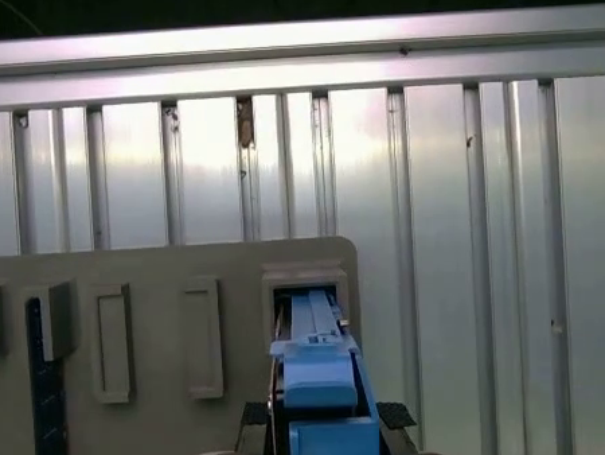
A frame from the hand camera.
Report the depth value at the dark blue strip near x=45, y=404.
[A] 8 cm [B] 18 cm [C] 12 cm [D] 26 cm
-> D
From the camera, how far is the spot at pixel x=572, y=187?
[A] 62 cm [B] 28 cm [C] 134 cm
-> B
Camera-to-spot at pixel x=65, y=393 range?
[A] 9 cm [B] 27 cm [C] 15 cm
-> B
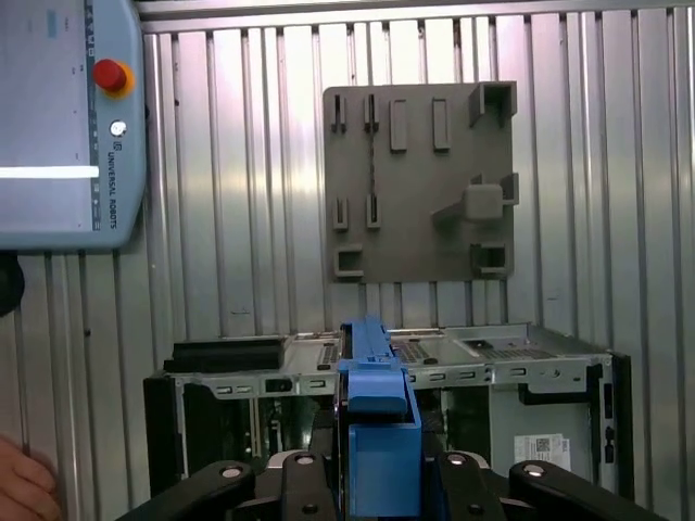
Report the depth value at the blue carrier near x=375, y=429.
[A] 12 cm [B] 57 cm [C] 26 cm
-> A
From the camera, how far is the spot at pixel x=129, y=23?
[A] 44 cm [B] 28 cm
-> A
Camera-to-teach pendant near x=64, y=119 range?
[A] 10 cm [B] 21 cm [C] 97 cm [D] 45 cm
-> D
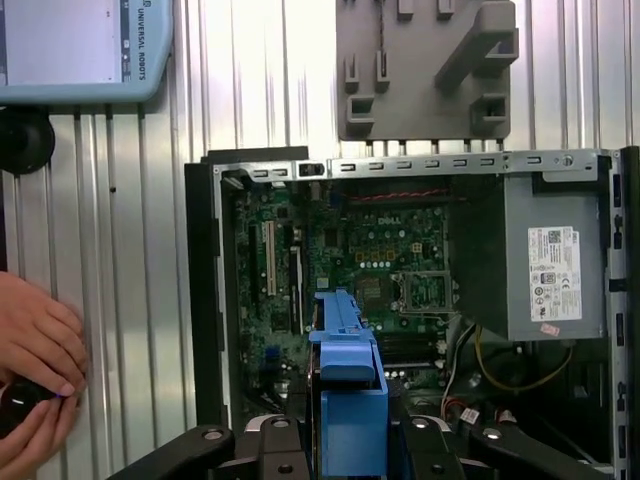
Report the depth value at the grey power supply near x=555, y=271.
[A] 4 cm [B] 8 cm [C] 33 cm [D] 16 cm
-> C
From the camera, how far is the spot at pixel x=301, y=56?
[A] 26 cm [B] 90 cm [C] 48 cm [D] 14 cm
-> C
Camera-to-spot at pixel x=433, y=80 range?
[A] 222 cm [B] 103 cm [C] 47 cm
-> C
